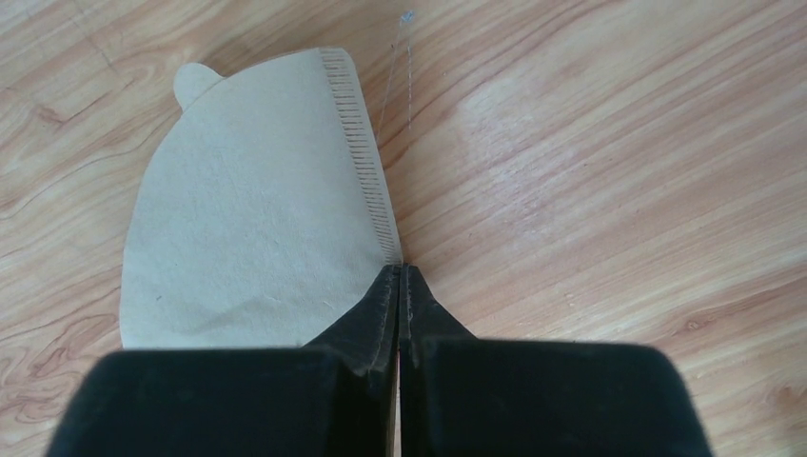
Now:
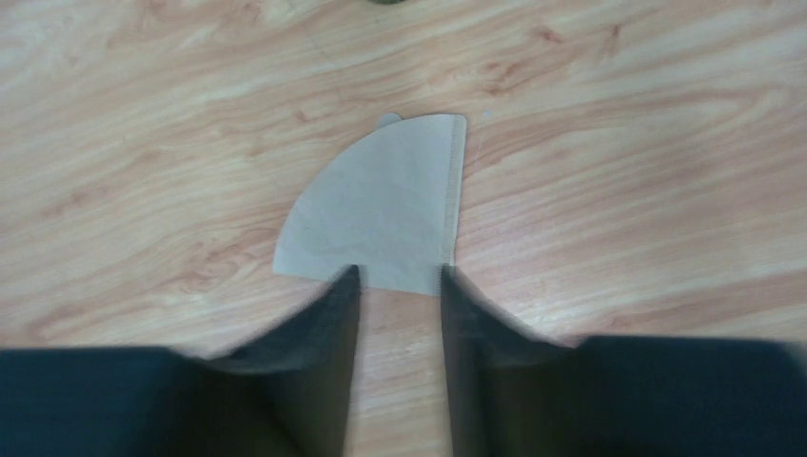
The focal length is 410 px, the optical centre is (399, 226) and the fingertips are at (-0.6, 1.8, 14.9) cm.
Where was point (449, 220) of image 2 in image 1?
[385, 235]
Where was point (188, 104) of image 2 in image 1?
out of view
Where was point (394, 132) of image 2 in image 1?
[218, 108]
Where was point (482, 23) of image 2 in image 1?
out of view
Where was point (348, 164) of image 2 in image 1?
[172, 182]
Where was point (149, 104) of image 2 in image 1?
out of view
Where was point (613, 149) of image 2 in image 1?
[675, 33]
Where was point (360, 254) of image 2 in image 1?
[259, 315]
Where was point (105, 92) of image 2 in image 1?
out of view
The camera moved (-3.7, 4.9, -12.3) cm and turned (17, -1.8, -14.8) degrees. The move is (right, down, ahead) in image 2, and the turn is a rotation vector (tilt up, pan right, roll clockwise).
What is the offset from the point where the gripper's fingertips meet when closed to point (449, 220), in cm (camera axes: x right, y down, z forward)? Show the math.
Match in image 1: (385, 235)
Lens distortion: small
Without the rotation = (385, 235) rotated by (-17, 1.8, 14.8) degrees = (379, 357)
Parallax in y = 357 − 220 = 137 px
Pixels from centre = 357 − 226 = 131 px
Depth = (focal length × move down − pixels from centre × move ahead) / parallax = (410 × 4.9 − 131 × (-12.3)) / 137 = (2009 − (-1611.3)) / 137 = 3620.3 / 137 = 26.4 cm
Right of the camera = (x − centre x) × depth / focal length = (449 − 399) × 26.4 / 410 = 3.2 cm
Down from the camera = (y − centre y) × depth / focal length = (220 − 226) × 26.4 / 410 = -0.4 cm
Offset = (right, down, depth) − fingertips = (3.2, -0.4, 26.4) − (-0.6, 1.8, 14.9) = (3.8, -2.2, 11.5) cm
Between the fingers? no
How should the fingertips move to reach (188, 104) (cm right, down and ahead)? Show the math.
Match in image 1: out of view, so can't triangulate
Depth by eye ≈ 27.5 cm
Right of the camera ≈ -14.3 cm
Down from the camera ≈ -8.3 cm
Offset = (right, down, depth) − fingertips = (-14.3, -8.3, 27.5) − (-0.6, 1.8, 14.9) = (-13.7, -10.1, 12.6) cm
Between the fingers? no
